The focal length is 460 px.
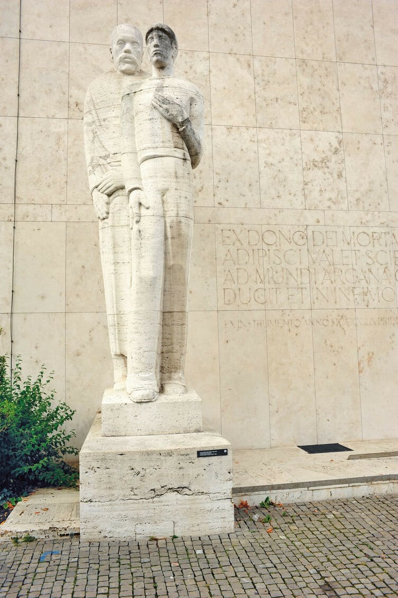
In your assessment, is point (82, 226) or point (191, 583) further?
point (82, 226)

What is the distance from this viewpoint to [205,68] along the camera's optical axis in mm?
5715

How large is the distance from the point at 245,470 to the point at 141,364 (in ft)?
5.14

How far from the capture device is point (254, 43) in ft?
19.3

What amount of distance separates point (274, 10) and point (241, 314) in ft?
13.1

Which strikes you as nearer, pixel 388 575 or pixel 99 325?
pixel 388 575

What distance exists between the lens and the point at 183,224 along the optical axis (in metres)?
3.52

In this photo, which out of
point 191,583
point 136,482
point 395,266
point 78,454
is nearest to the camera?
point 191,583

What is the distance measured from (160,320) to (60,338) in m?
2.00

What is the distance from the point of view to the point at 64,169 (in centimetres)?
527

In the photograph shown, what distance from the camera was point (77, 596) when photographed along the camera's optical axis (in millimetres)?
2326

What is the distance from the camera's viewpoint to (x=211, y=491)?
120 inches

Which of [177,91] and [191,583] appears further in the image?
[177,91]

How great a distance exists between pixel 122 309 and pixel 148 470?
1.32m

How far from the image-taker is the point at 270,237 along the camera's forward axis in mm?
5594

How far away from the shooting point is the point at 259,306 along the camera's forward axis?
18.0 ft

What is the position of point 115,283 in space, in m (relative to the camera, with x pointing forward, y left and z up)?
(3.75, 0.68, 0.13)

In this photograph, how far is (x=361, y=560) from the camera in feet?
8.78

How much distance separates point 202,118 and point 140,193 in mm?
811

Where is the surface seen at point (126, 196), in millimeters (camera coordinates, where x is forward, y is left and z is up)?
(3707, 585, 830)

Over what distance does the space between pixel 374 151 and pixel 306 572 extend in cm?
519

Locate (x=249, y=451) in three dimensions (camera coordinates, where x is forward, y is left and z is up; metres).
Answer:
(5.14, -0.56, -1.71)

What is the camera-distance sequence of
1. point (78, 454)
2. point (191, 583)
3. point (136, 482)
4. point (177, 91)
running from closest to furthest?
point (191, 583) < point (136, 482) < point (177, 91) < point (78, 454)
